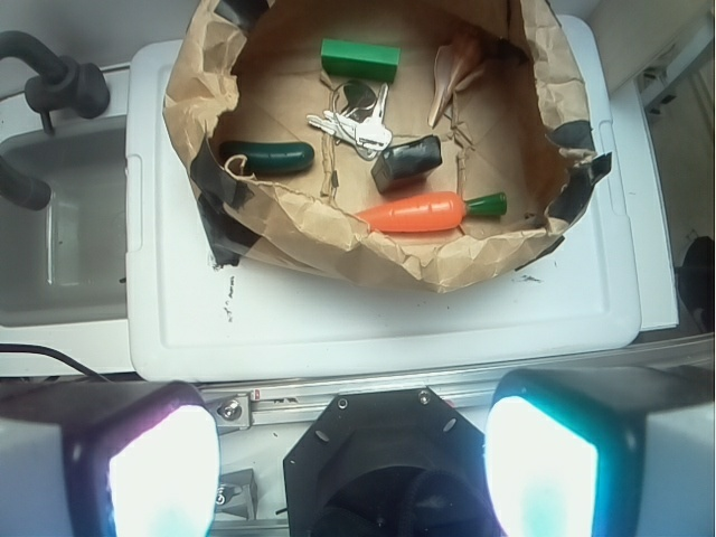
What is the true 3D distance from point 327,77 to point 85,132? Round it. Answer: 21 cm
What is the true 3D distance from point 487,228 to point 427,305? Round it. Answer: 8 cm
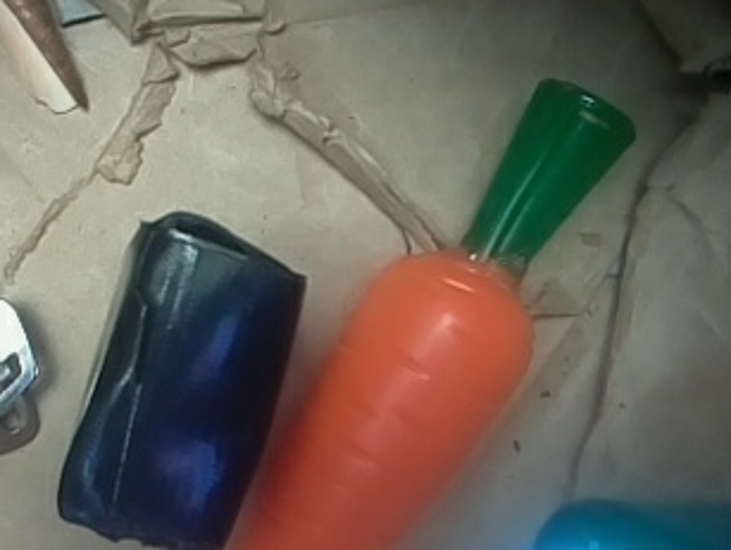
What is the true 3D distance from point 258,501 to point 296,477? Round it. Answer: 1 cm
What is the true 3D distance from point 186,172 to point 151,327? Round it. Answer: 5 cm
